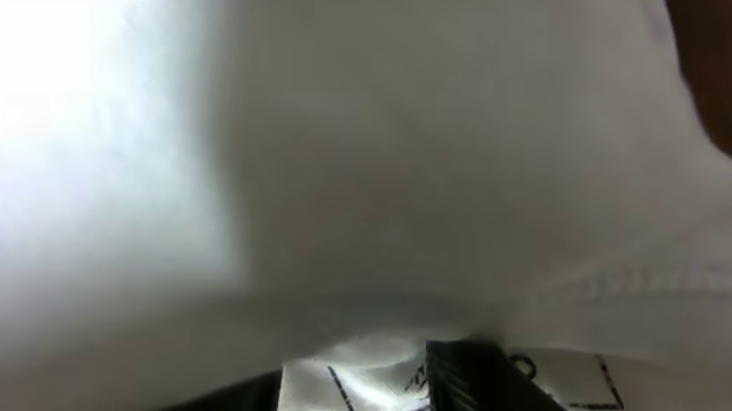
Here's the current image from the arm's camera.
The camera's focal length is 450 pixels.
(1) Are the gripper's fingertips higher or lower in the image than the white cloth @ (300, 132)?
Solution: lower
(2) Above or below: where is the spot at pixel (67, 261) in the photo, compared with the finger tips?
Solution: above
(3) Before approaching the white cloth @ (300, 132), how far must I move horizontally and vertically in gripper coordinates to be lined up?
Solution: 1.1 cm to the left, then 3.9 cm up
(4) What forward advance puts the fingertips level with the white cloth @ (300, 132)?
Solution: around 1.4 cm
